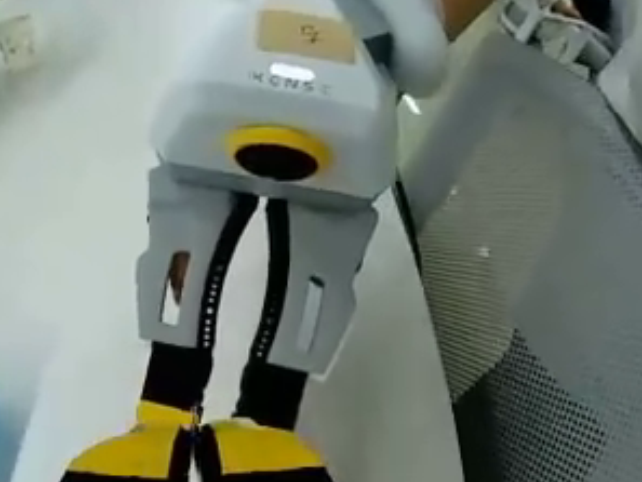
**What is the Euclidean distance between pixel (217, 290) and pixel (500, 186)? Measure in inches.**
9.2 inches

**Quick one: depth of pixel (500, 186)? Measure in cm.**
31.3 centimetres

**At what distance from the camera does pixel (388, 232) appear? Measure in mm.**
356 millimetres

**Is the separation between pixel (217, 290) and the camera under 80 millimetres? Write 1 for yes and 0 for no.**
0

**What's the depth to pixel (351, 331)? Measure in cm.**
28.4 centimetres

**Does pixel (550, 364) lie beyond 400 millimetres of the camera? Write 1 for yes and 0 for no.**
0

